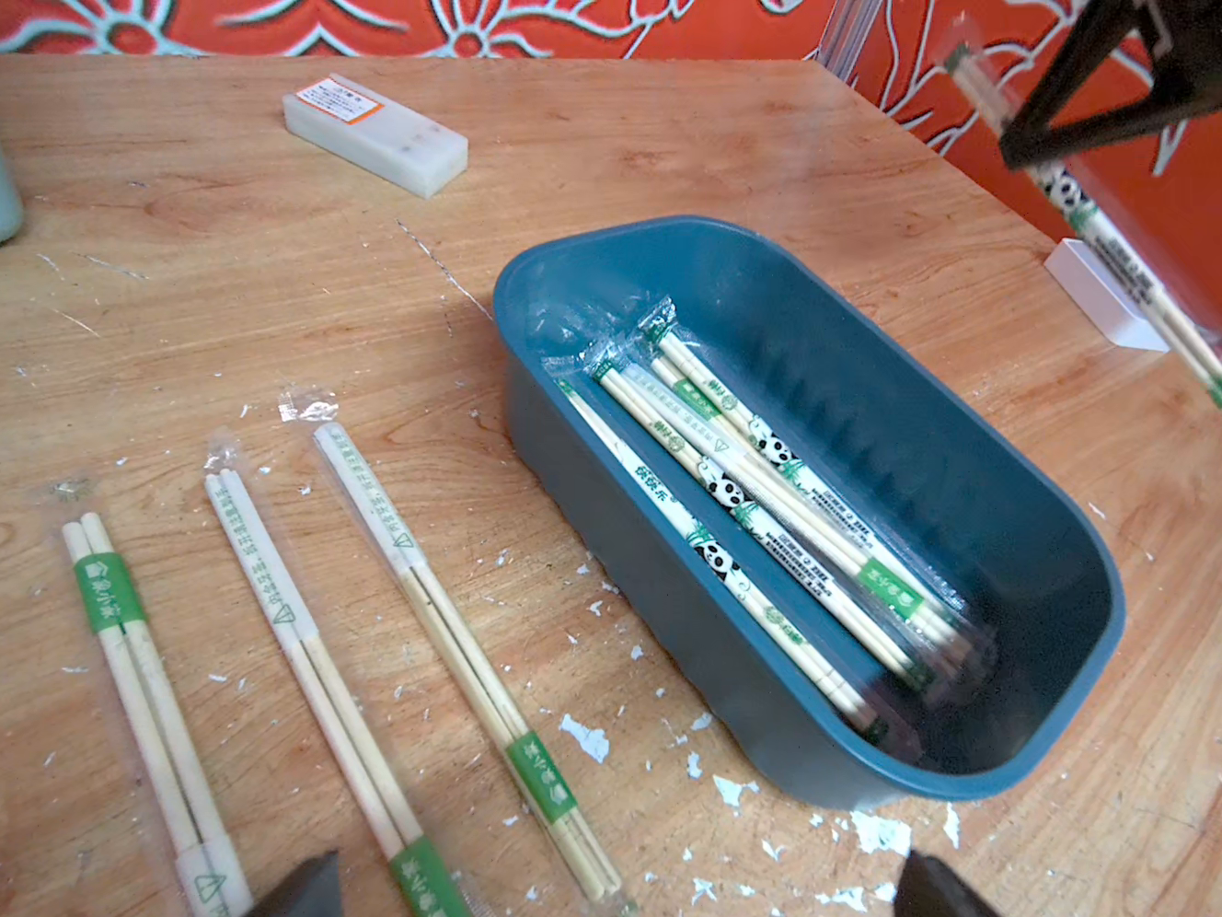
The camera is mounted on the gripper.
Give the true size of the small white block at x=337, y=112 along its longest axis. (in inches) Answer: 4.1 in
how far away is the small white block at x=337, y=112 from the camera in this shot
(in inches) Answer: 14.4 in
